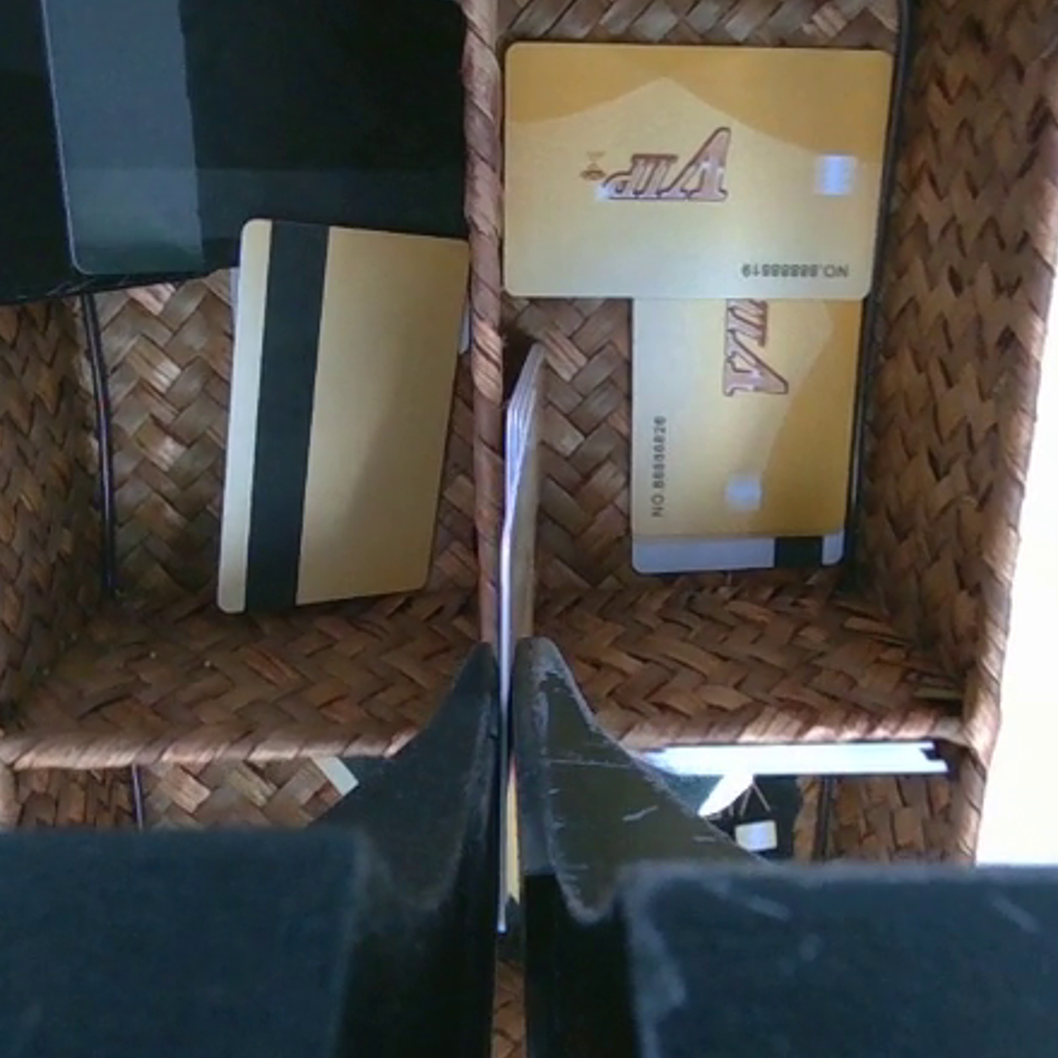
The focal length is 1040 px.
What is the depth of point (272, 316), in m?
0.212
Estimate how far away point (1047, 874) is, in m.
0.034
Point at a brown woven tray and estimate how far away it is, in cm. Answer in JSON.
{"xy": [833, 655], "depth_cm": 22.3}
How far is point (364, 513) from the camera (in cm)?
23.6
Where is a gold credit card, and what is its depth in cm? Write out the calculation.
Location: (691, 155)
Edge pixels: (694, 296), (699, 46)
Size in the image = √((699 - 694)² + (296 - 46)²) = 250 px
Actual size ≈ 5.4 cm
Depth = focal length × actual size / size in the image = 1040 × 5.4 / 250 = 22.5 cm
